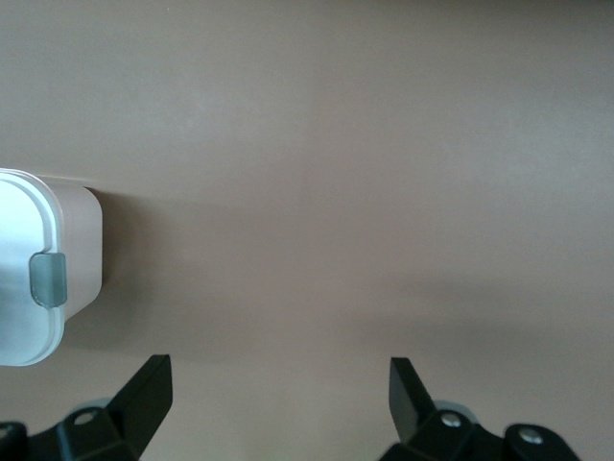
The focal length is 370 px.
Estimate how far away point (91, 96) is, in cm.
55.8
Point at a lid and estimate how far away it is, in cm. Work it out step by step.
Pixel: (33, 261)
Edge pixels: (33, 176), (33, 363)
Size in the image = 363 - 176 = 187 px
Actual size ≈ 23.6 cm
Distance from the camera = focal length · actual size / size in the image = 370 · 23.6 / 187 = 46.7 cm
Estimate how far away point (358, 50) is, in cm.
53.8
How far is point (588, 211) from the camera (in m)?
0.565
